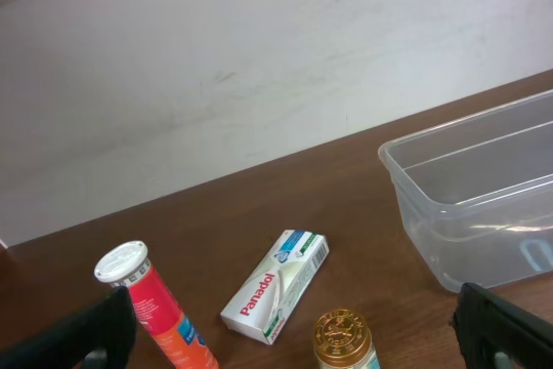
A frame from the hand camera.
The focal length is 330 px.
Q1. in the cam frame, jaws up or down toward the small gold-capped jar
A1. down

Q2. After going 0.04m forward, am I still short of the white cap? Write 1 for yes and 0 for no.
A2. 1

Q3. Would lining up on the white cap mean heading right? Write 1 for yes and 0 for no.
A3. 0

Q4. In this image, how far are the gripper's fingertips from the white Panadol box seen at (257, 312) (metres)? Just the number.
A4. 0.209

Q5. How big is the gap between the gripper tips and the container seen at (507, 177) (metres)? Just the number.
A5. 0.349

Q6. How far is it, along the gripper's heading, from the fingertips to the small gold-capped jar (metres)? Just the number.
A6. 0.070

Q7. Quick one: is the small gold-capped jar leftward of the tool tip? Write 1 for yes and 0 for no.
A7. 0

